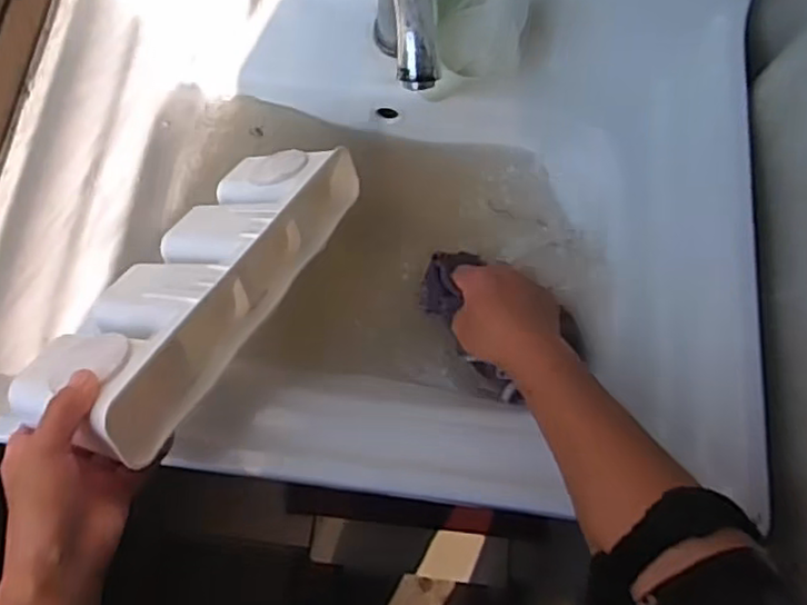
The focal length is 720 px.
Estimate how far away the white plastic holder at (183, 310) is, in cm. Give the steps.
Edge pixels: (354, 163), (80, 439)
Actual size ≈ 29.7 cm
Size in pixels = √((354 - 80)² + (439 - 163)²) = 389 px
Distance from the camera = focal length · actual size / size in pixels = 720 · 29.7 / 389 = 55.0 cm
